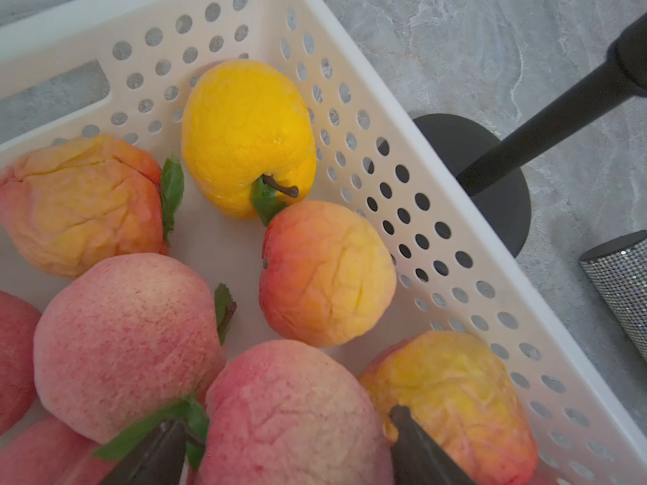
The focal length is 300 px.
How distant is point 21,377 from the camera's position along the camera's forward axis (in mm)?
100

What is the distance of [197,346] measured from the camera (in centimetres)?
10.4

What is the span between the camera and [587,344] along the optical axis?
21.3cm

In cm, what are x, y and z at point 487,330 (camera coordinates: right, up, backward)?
(7.0, -3.6, -14.0)

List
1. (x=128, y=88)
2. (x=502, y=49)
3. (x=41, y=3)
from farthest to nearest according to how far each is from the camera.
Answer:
(x=502, y=49) > (x=41, y=3) > (x=128, y=88)

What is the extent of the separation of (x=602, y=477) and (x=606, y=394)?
0.134 ft

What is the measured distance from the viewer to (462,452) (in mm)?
114

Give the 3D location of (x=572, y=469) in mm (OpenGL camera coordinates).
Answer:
(106, -91, -140)

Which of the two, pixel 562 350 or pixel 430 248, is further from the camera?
pixel 430 248

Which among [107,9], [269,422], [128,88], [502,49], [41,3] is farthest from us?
[502,49]

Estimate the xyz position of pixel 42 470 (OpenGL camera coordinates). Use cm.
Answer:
(-9.2, -7.0, -8.7)

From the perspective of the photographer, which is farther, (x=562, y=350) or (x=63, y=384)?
(x=562, y=350)

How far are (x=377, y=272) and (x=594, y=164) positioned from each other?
0.229m

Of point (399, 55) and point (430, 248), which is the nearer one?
point (430, 248)

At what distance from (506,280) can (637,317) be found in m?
0.158

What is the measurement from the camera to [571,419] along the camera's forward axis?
0.420 feet

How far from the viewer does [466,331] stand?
15.1 cm

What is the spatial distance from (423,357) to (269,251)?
0.256ft

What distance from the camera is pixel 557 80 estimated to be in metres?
0.262

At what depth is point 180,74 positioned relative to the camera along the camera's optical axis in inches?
5.58

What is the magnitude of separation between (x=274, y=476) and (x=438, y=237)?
0.104 m

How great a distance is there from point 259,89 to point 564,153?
236 mm

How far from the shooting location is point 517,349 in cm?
13.2
